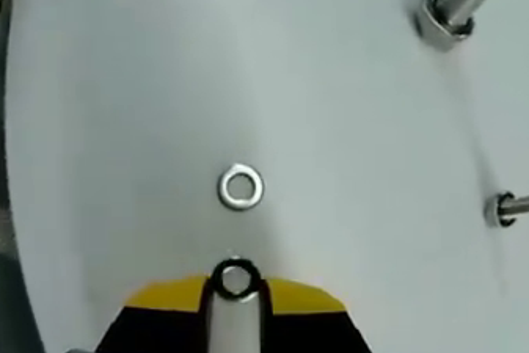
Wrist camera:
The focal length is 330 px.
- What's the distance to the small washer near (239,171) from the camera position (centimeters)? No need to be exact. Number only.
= 14
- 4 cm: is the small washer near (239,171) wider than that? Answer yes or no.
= no
